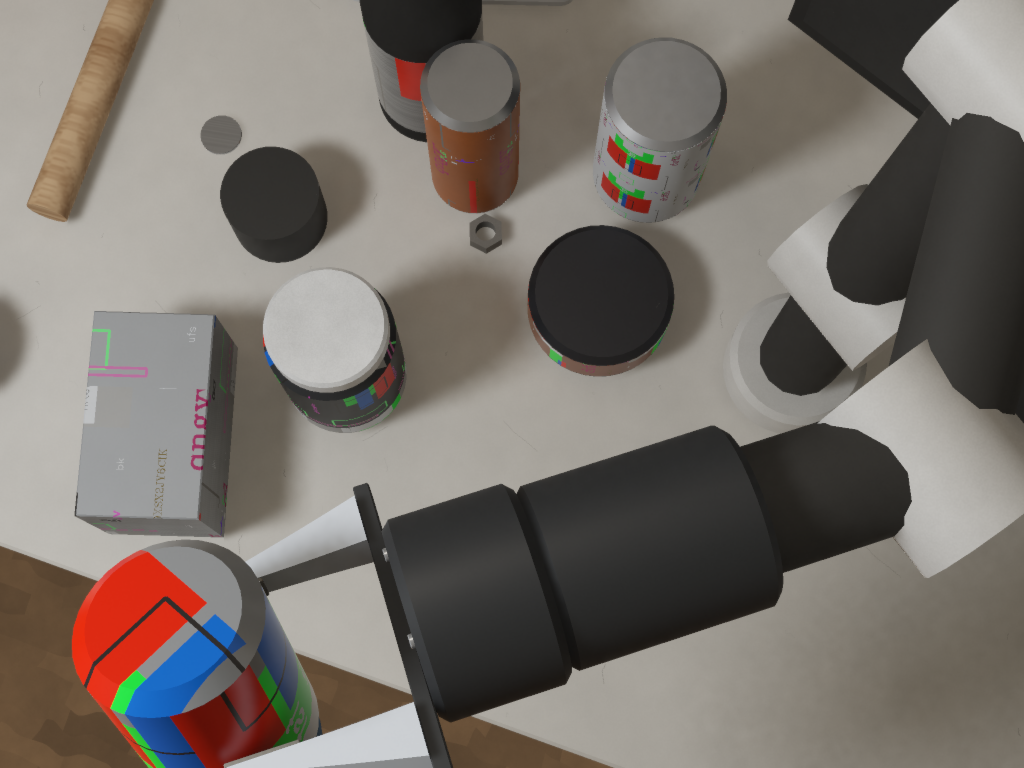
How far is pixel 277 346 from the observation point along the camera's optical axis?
0.782m

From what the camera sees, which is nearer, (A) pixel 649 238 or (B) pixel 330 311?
(B) pixel 330 311

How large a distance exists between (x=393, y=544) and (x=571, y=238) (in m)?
0.413

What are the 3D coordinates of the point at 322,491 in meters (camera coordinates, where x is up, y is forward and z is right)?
(-0.063, 0.878, -0.110)

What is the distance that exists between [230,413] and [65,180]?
0.566 ft

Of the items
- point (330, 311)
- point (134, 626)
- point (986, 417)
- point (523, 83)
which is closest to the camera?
point (134, 626)

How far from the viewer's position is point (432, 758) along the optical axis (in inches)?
18.92

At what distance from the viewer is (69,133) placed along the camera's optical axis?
2.958ft

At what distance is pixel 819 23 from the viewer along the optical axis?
0.835m

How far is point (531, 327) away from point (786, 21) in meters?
0.259

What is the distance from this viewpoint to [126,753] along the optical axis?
171.5 cm

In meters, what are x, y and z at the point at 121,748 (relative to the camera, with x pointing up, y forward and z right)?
(-0.415, 1.716, -0.445)

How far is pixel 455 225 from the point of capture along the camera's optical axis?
91.6cm

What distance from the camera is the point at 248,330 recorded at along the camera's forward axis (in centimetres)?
90.0

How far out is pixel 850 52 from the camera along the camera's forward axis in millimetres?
837

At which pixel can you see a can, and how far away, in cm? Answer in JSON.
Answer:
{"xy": [472, 124], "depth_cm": 78.8}

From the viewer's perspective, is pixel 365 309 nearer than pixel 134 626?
No

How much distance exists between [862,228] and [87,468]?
0.425 m
